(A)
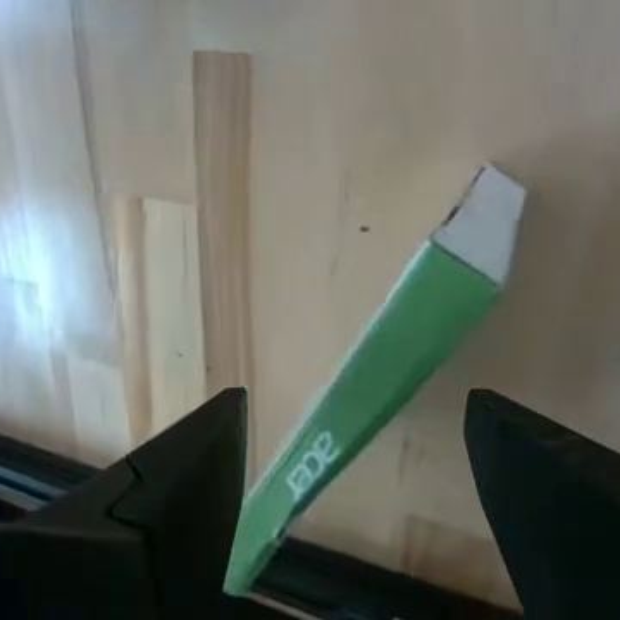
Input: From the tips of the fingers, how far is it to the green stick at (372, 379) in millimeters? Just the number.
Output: 7
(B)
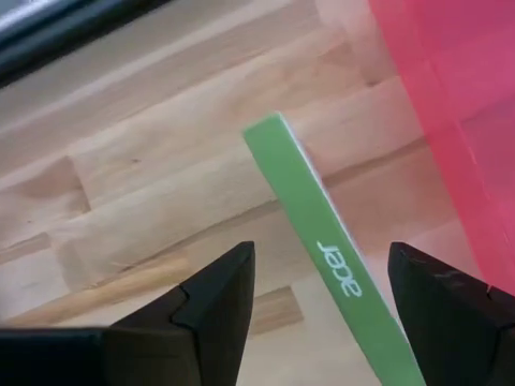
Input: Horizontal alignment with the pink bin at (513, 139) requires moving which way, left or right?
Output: right
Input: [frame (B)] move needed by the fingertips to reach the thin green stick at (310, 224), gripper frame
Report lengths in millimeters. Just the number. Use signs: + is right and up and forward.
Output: -3, +5, +14
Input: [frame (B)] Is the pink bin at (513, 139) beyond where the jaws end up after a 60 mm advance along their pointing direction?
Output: yes
